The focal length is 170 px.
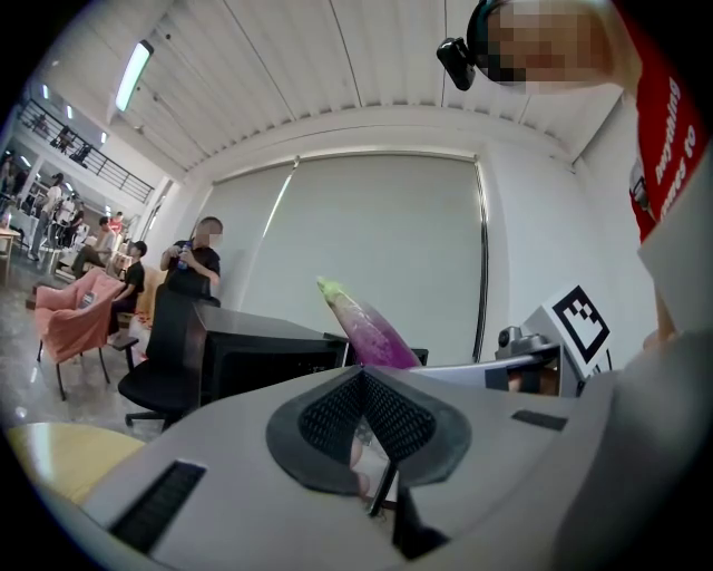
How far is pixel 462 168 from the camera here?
3.634 feet

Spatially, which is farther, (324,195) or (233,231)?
(233,231)

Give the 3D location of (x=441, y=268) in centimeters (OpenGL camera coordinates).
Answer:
(51.8, 9.3, -99.0)

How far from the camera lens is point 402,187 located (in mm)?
1174

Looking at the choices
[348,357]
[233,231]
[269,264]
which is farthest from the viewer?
[233,231]

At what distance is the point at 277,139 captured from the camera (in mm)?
1416

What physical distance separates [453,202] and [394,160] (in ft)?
2.108

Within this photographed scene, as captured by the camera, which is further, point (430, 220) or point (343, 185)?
point (343, 185)

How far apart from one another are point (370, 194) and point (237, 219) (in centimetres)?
145.0

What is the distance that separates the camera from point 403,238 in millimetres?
1084

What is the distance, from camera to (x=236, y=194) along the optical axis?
1686 millimetres

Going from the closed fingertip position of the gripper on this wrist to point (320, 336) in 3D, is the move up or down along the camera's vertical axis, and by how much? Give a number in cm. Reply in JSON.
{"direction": "down", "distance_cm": 10.6}

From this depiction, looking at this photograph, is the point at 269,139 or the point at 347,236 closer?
the point at 347,236

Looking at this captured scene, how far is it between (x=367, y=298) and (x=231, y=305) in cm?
122.4

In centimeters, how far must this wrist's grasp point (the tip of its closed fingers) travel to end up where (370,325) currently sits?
3.4

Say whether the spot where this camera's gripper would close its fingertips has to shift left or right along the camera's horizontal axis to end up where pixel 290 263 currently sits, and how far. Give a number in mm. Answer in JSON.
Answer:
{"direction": "left", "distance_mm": 532}

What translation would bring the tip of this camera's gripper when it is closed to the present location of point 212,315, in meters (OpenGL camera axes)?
(-0.367, -0.025, -0.222)

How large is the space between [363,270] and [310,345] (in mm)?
750

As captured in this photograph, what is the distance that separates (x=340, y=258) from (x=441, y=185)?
956mm

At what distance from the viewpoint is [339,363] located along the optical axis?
0.475 m

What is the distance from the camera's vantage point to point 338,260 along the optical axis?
114.5 cm

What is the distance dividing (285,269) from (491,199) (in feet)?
5.182

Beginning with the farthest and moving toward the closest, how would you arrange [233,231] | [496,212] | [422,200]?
1. [233,231]
2. [422,200]
3. [496,212]

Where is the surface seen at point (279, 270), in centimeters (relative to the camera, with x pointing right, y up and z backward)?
(-62.2, 9.8, -123.9)

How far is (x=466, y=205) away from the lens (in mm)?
1041

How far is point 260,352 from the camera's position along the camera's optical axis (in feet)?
0.938

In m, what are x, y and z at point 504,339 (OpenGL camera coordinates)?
(0.151, -0.059, -0.138)
